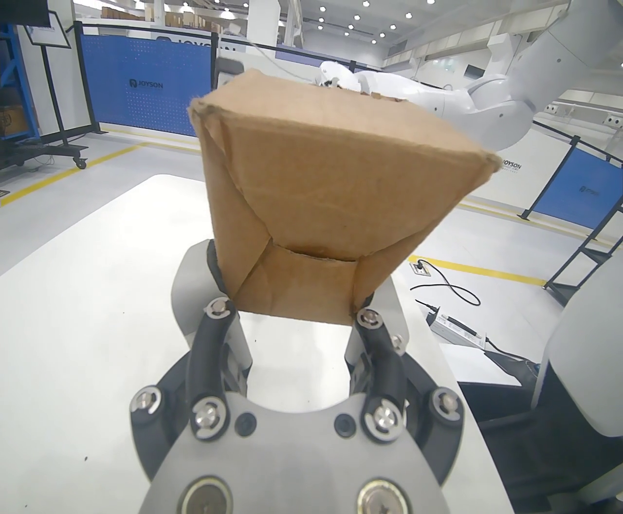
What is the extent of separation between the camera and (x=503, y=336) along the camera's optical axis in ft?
4.107

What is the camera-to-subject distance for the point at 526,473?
42.7 centimetres

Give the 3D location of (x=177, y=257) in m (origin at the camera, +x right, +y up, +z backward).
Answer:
(-0.187, 0.006, -0.360)

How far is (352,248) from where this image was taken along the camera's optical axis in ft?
0.260

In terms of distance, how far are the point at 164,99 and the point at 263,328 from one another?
3.334m

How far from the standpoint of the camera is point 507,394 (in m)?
0.546

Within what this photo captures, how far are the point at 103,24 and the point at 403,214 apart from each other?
4.006m

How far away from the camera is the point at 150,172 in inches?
81.87

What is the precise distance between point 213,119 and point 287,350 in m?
0.262

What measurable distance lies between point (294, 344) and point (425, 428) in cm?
22.9

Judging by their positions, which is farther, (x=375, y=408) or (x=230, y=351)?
(x=230, y=351)

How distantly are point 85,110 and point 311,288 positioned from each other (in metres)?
3.999

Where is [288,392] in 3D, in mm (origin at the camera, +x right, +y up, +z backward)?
(-9, -134, -236)

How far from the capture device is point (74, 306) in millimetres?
255

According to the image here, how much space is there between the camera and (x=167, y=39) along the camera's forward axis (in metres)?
2.264

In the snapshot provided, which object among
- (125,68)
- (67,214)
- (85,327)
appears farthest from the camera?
(125,68)

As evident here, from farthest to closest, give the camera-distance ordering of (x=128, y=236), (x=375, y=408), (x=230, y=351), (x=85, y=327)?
(x=128, y=236)
(x=85, y=327)
(x=230, y=351)
(x=375, y=408)

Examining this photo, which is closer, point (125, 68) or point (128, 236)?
point (128, 236)

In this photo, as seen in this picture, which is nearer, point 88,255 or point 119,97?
point 88,255

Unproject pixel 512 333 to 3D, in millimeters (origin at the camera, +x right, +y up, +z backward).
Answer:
(1244, -419, -1276)

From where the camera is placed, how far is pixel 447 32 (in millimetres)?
4040

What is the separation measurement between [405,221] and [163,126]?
3548 millimetres

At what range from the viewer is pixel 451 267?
5.779 ft
